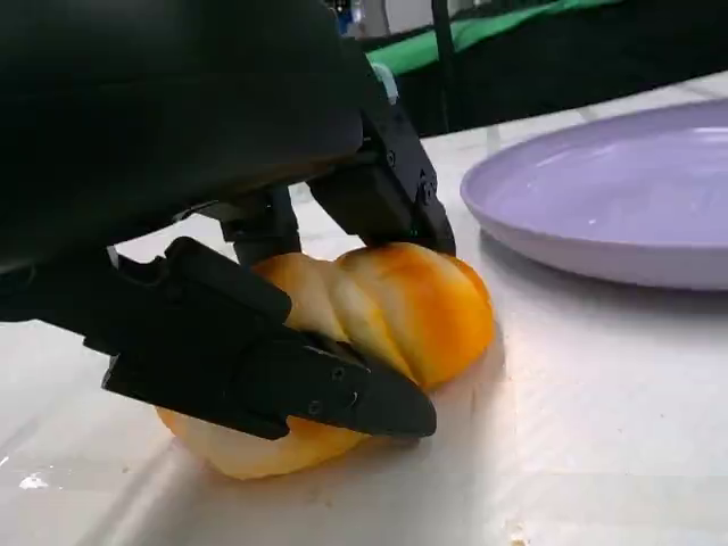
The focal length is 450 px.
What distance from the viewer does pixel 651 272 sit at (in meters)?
0.13

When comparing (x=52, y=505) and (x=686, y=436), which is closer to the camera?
(x=686, y=436)

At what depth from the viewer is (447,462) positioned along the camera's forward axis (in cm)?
11.6

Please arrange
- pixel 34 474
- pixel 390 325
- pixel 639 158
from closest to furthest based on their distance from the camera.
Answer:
pixel 390 325 → pixel 34 474 → pixel 639 158

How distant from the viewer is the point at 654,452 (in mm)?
104

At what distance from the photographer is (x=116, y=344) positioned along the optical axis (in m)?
0.08

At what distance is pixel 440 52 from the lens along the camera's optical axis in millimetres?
751

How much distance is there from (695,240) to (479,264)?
0.09m

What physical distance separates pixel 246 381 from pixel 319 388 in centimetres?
1.6

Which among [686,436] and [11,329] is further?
[11,329]

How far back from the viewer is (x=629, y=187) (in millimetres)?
234

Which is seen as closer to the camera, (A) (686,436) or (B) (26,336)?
(A) (686,436)

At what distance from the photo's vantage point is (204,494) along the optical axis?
0.13m

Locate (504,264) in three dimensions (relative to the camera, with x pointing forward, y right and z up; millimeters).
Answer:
(202, 61, 5)

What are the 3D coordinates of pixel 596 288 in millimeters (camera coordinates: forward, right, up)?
(168, 85, -5)

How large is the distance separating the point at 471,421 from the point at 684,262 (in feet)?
0.25

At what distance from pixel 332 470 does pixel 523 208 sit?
0.17 metres

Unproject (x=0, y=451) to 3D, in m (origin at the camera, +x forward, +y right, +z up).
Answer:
(0.172, -0.143, -0.069)

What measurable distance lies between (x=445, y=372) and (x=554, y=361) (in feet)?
0.12

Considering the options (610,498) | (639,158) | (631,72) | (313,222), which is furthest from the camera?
(631,72)

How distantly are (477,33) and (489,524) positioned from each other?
30.74 inches

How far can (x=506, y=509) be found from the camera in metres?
0.10

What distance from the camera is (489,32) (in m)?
0.71
